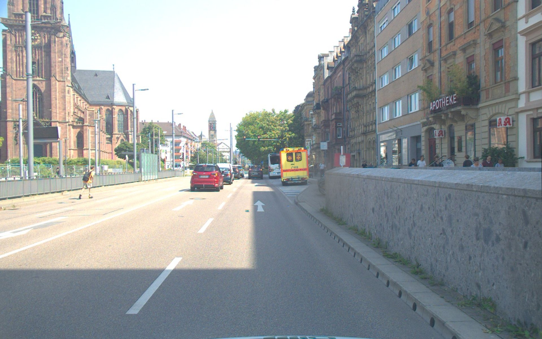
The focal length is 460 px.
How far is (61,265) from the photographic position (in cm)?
712

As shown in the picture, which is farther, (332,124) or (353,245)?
(332,124)

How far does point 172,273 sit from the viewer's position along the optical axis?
6.74 metres

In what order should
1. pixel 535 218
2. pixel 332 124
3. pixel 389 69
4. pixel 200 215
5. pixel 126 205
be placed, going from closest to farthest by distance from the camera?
pixel 535 218 < pixel 200 215 < pixel 126 205 < pixel 389 69 < pixel 332 124

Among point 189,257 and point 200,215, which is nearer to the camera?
point 189,257

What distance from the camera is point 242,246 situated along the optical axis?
8.90 m

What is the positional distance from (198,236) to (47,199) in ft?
54.0

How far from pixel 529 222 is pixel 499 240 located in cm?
57

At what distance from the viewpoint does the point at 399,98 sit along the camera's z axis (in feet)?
138

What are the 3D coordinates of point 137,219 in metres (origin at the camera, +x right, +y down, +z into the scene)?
(-4.00, 1.46, 13.25)

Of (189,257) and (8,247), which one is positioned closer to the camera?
(189,257)

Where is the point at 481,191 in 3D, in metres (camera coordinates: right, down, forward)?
(2.13, 0.25, 4.72)

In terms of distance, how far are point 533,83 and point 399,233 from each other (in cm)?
1900

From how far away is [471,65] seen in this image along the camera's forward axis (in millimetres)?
28860

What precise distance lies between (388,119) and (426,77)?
1133cm

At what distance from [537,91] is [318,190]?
11.8 metres

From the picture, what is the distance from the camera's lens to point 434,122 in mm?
31541

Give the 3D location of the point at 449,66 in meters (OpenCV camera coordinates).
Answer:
(10.42, -5.70, 27.29)

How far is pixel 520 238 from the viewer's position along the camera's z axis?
406cm

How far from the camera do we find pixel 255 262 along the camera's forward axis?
24.6 ft

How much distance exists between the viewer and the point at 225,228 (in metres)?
11.5

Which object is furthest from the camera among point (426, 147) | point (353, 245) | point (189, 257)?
point (426, 147)

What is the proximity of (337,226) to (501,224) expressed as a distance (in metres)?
6.82
